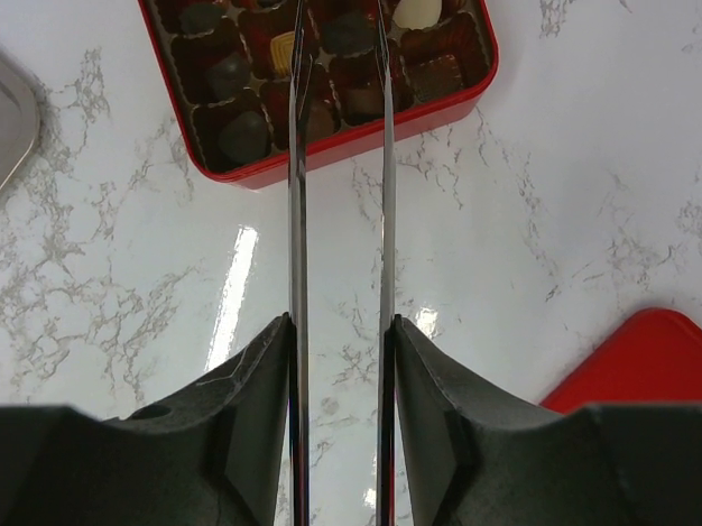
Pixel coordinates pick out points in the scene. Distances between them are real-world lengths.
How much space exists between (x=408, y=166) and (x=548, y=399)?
18.7 cm

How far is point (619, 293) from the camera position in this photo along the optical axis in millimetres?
294

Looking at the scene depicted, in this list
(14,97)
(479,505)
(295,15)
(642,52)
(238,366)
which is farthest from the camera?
(14,97)

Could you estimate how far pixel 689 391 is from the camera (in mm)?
293

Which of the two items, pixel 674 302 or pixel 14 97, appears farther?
pixel 14 97

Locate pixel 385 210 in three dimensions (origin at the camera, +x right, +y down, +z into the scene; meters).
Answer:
(0.023, -0.036, 0.301)

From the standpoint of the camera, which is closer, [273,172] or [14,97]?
[273,172]

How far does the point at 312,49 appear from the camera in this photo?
25.7cm

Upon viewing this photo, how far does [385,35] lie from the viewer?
0.24m

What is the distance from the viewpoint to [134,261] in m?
0.32

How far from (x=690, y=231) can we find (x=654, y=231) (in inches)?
0.88

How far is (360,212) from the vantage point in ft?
1.00

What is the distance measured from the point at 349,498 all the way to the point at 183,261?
0.21m

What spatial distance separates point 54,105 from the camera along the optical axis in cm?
31.7

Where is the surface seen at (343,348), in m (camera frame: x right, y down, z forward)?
(-0.005, 0.061, 0.313)

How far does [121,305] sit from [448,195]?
25.1cm

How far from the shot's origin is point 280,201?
308mm

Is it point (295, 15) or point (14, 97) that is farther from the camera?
point (14, 97)

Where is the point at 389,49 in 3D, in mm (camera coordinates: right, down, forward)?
(22, -123, 252)

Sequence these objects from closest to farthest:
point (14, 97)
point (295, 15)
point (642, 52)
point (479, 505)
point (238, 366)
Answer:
point (479, 505), point (238, 366), point (295, 15), point (642, 52), point (14, 97)

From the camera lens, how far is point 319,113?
0.867ft

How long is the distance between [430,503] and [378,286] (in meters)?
0.23

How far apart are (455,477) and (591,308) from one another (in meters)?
0.28
